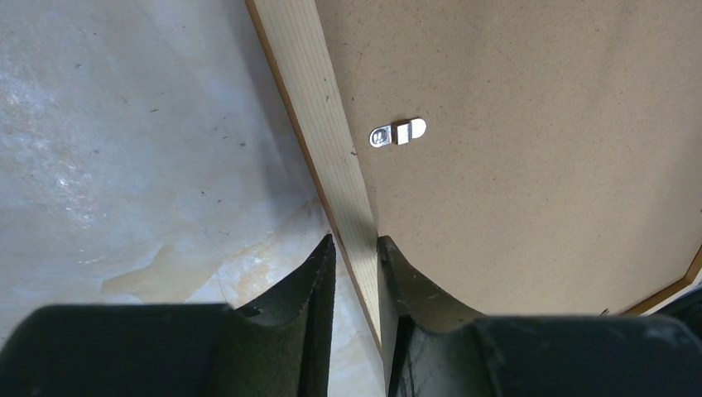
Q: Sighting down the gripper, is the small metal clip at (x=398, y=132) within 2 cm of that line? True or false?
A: false
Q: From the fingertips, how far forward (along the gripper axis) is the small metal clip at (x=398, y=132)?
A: about 3.0 cm
